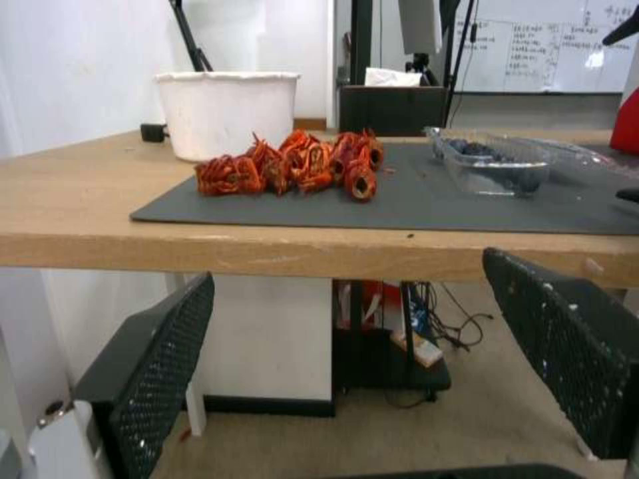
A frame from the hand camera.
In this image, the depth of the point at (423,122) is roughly 700 mm.
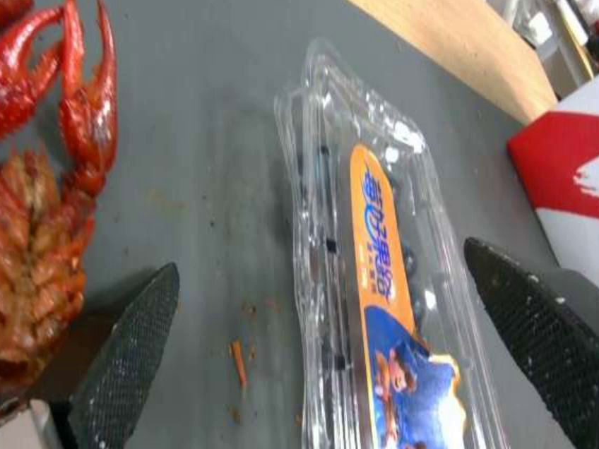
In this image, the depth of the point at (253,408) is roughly 136 mm.
